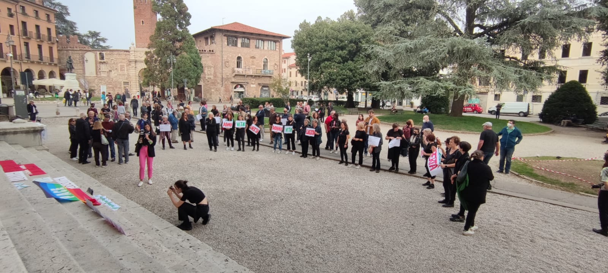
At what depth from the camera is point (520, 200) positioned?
789 centimetres

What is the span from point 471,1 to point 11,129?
28494 millimetres

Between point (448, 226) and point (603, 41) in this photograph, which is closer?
point (448, 226)

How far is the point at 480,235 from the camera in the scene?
5859 mm

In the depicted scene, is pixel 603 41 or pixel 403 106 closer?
pixel 603 41

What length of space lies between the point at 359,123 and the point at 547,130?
19029 mm

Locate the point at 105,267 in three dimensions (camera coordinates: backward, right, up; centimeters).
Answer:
(-361, -231, -153)

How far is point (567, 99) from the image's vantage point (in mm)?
26750

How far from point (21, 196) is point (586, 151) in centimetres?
2068

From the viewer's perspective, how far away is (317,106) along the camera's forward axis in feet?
130

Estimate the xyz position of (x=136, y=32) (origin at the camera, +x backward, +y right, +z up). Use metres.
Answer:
(-56.09, -30.20, 18.89)

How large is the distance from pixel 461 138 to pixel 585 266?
15118 mm

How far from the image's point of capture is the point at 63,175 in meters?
7.95

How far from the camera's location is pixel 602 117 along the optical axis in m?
32.7

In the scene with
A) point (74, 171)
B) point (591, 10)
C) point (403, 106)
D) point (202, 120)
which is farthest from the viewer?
point (403, 106)

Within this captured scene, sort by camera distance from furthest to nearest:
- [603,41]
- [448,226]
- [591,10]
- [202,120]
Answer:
[603,41]
[591,10]
[202,120]
[448,226]

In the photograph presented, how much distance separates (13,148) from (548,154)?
2110 cm

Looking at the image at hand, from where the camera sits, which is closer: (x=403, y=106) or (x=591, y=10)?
(x=591, y=10)

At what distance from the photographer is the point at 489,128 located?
9234 millimetres

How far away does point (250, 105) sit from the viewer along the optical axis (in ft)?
129

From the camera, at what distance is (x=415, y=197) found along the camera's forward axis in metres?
7.98

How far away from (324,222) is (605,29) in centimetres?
2939

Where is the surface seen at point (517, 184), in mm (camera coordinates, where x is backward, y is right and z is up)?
(-9164, 6301, -1406)
